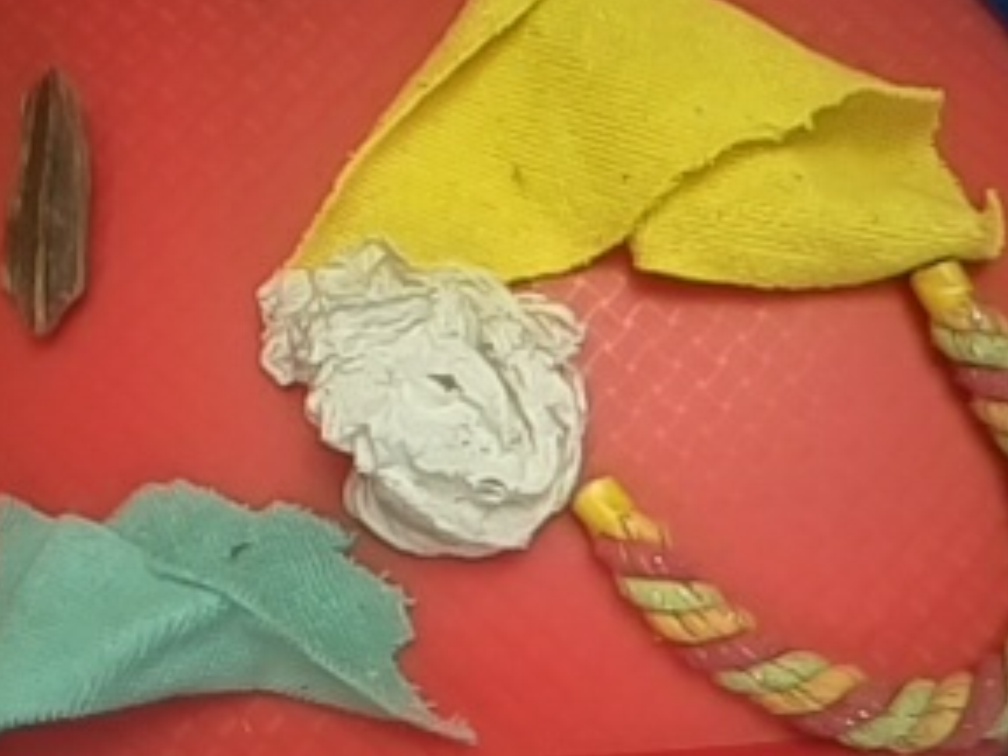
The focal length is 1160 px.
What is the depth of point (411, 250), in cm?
29.6
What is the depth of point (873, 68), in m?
0.309
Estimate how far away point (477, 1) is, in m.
0.297
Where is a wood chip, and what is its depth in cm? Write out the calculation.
Pixel: (47, 229)
Edge pixels: (42, 334), (54, 72)
Apparent size = √((54 − 42)² + (334 − 72)²) = 262 px
True size ≈ 6.9 cm
Depth = focal length × true size / apparent size = 1160 × 6.9 / 262 = 30.5 cm
